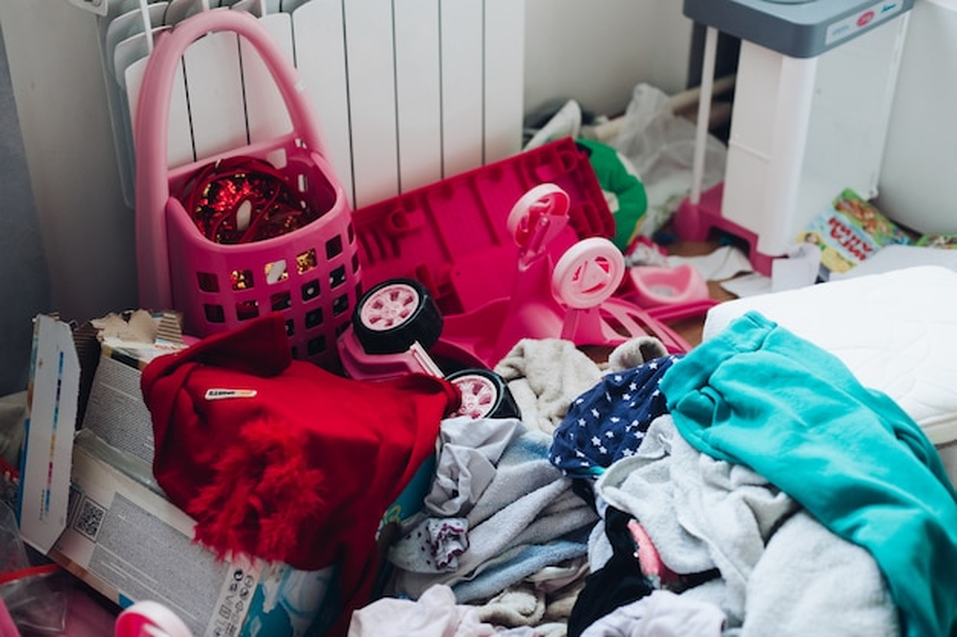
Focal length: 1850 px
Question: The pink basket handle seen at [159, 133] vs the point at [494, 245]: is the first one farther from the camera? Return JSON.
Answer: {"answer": false}

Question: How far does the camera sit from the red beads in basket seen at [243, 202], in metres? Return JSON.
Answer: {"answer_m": 2.471}

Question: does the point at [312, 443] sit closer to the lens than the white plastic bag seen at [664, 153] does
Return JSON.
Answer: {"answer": true}

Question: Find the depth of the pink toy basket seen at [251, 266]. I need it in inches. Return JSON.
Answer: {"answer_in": 94.5}

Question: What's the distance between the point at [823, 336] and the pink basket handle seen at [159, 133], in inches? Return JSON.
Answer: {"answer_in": 34.3}

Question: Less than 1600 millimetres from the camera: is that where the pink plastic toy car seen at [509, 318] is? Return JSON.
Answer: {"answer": false}

